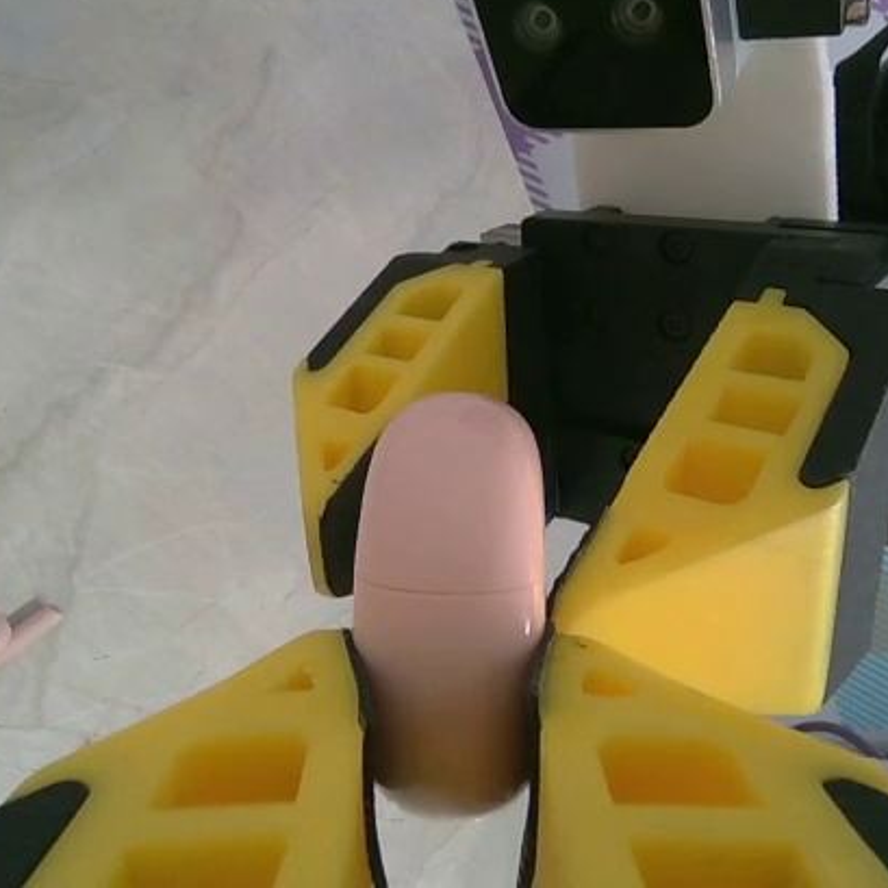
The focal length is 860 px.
Operator: So how long's the pink case @ (452, 543)? Answer in inches. Reply in plain English.
Robot: About 1.7 inches, I think.
Operator: How broad is the pink case @ (452, 543)? Answer in inches. Reply in plain English.
Robot: 0.8 inches or so.
Operator: What is the distance between the camera and the table @ (24, 172)? Answer in inches. Reply in plain English.
Robot: It's roughly 10.5 inches from the lens.
Operator: In this picture, how far from the camera is the pink case @ (452, 543)? Answer in inches. Reply in plain English.
Robot: About 3.3 inches from the camera.
Operator: How long would a straight line from the table @ (24, 172) to the pink case @ (452, 543) be? Answer in inches. Reply in plain English.
Robot: Estimated: 9.5 inches.
